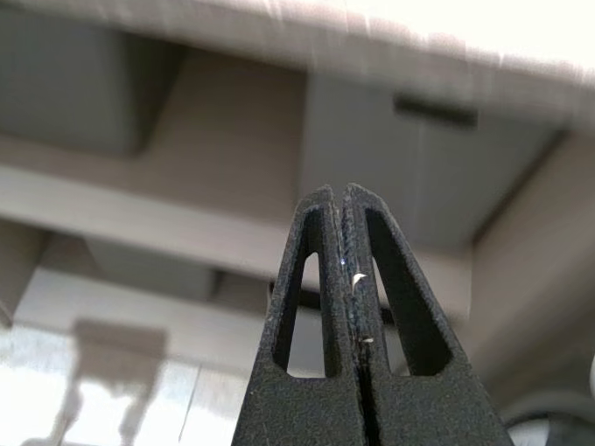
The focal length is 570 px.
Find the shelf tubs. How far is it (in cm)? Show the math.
Pixel: (421, 160)
Opposite edges: (302, 144), (509, 191)
Apparent size = √((509 - 302)² + (191 - 144)²) = 212 px
Real size ≈ 22.4 cm
Depth = focal length · real size / apparent size = 570 · 22.4 / 212 = 60.2 cm
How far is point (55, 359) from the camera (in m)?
1.058
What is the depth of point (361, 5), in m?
0.328
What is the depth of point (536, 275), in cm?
53.1
